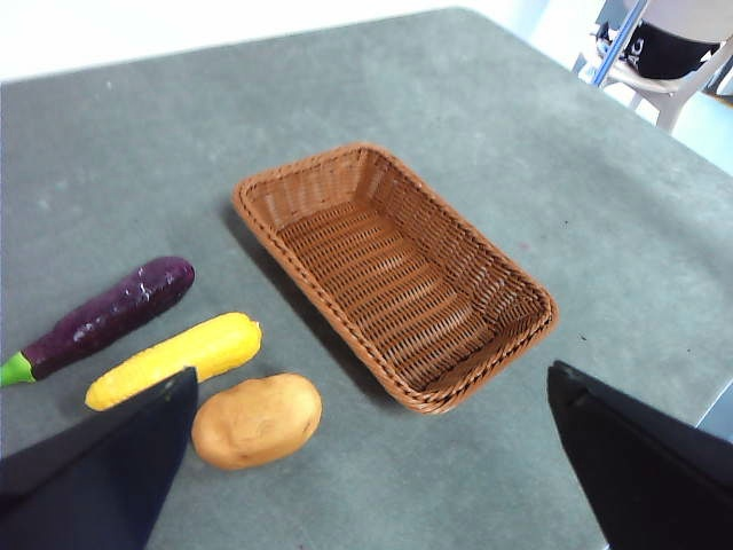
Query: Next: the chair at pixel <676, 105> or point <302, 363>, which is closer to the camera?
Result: point <302, 363>
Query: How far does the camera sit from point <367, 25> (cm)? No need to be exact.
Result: 92
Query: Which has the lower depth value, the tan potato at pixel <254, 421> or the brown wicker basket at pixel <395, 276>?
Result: tan potato
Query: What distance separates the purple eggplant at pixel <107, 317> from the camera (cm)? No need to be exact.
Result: 42
